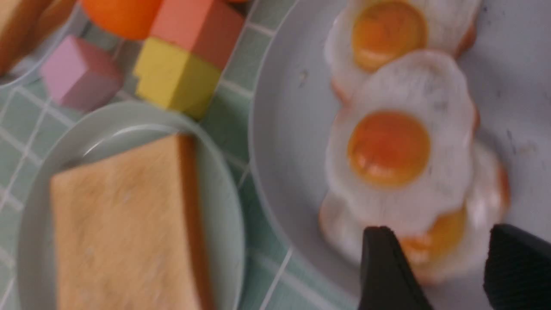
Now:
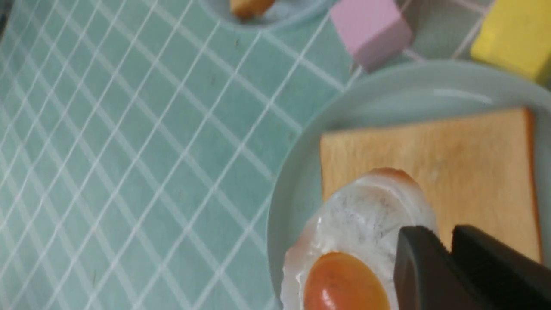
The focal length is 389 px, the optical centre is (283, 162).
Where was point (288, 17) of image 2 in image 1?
[27, 71]
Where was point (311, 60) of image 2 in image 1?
[55, 107]
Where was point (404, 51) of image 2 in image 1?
[118, 92]
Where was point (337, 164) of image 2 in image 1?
[64, 200]
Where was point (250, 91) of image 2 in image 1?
[11, 141]
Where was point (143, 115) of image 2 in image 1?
out of view
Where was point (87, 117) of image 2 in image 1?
out of view
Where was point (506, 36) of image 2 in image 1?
[152, 79]
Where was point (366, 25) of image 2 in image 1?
[64, 77]
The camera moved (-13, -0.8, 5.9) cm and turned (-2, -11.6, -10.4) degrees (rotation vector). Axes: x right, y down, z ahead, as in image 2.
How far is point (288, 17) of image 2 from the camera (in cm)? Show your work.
Match in image 1: (27, 71)
Lens distortion: small
Without the rotation = (27, 71) rotated by (2, 11.6, 10.4) degrees = (145, 32)
Parallax in x = 145 - 288 = -143 px
Pixels from centre = 145 - 283 = -138 px
Depth = (focal length * move right - pixels from centre * move ahead) / parallax = (389 * (-13) - (-138) * 5.9) / (-143) = (-5057 - (-814.2)) / (-143) = -4242.8 / (-143) = 29.7 cm
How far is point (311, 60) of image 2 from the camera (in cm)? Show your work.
Match in image 1: (55, 107)
Lens distortion: small
Without the rotation = (55, 107) rotated by (2, 11.6, 10.4) degrees = (163, 68)
Parallax in x = 163 - 311 = -148 px
Pixels from centre = 163 - 283 = -120 px
Depth = (focal length * move right - pixels from centre * move ahead) / parallax = (389 * (-13) - (-120) * 5.9) / (-148) = (-5057 - (-708)) / (-148) = -4349 / (-148) = 29.4 cm
